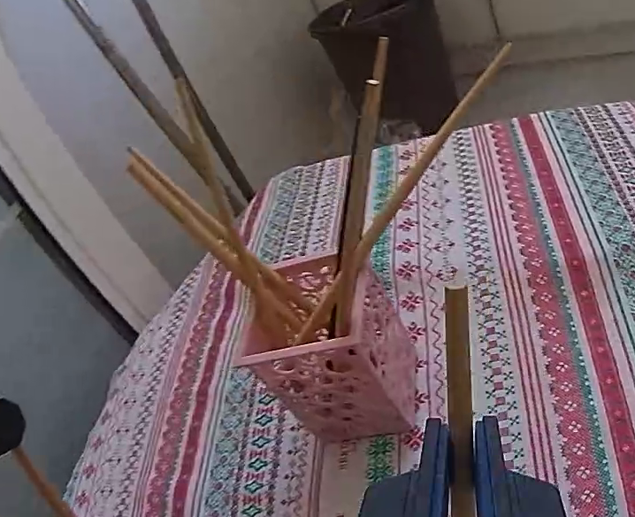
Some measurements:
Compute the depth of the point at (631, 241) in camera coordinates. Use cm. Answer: Approx. 32.9 centimeters
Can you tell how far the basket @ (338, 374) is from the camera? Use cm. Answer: Approx. 28.7 centimeters
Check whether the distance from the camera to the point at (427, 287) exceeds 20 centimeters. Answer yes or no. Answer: Yes
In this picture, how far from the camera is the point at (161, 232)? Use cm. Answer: Approx. 77.6 centimeters
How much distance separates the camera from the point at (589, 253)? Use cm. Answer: Approx. 33.9 centimeters
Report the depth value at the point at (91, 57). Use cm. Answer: Approx. 66.7 centimeters
